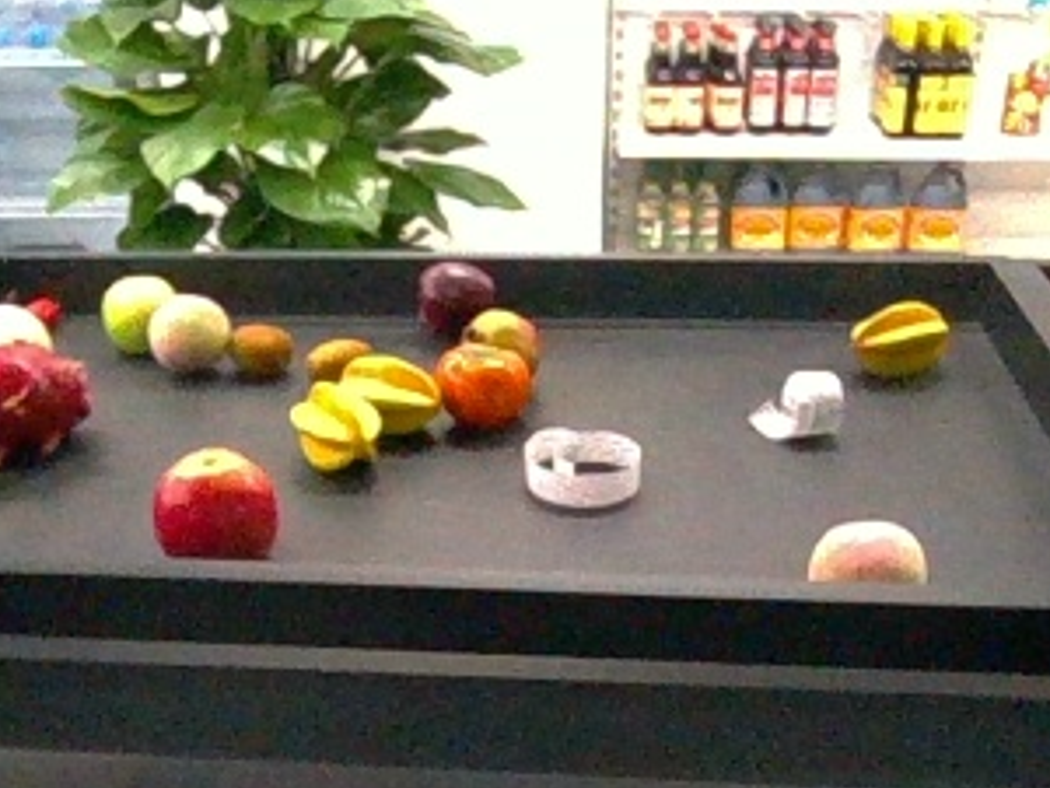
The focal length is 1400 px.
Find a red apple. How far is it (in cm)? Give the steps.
Position in the image: (215, 495)
Opposite edges: (155, 504), (274, 504)
Size in pixels = 274 - 155 = 119 px
True size ≈ 8.8 cm
Distance from the camera = focal length · true size / size in pixels = 1400 · 8.8 / 119 = 103.5 cm
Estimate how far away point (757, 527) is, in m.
1.09
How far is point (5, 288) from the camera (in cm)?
153.8
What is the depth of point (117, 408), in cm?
130.8
